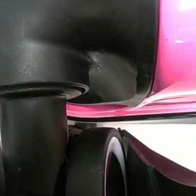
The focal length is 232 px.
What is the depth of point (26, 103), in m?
0.08
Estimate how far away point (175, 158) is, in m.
0.27
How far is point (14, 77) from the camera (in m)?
0.08
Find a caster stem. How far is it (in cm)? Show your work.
Pixel: (34, 150)
Edge pixels: (2, 153), (64, 148)
Apparent span = √((64 - 2)² + (153 - 148)²) = 62 px
Physical span ≈ 2.4 cm
Depth = focal length × physical span / apparent span = 232 × 2.4 / 62 = 9.0 cm
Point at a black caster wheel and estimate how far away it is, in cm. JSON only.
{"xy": [95, 188], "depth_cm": 8.2}
